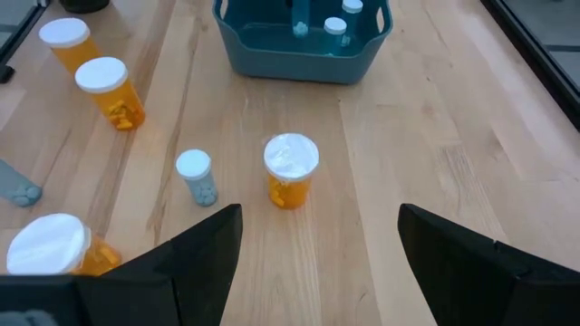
If the robot grabbed at the view's centre and missed the small bottle near (194, 159), on which side of the small bottle near (194, 159) did that attempt land, right or left?
Right.
Which side edge, right or left, could the small bottle near (194, 159) reach only after the longer sideways trip?
Right.
